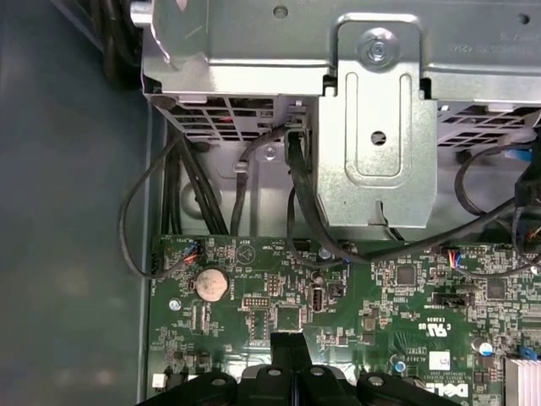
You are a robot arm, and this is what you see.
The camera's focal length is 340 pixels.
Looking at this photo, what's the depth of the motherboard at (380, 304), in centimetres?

approx. 21.2 cm

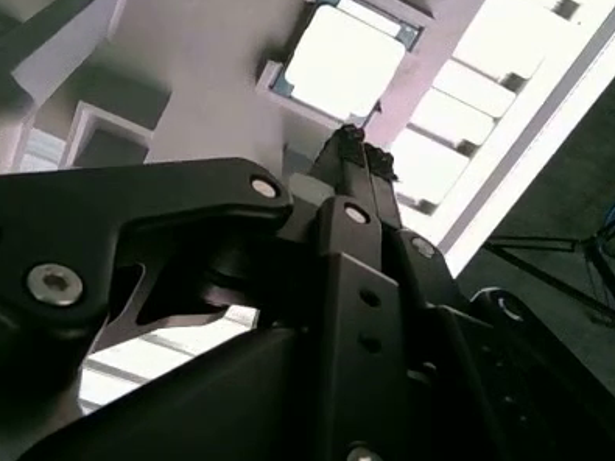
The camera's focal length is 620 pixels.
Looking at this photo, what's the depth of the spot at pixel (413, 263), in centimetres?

approx. 11.8 cm

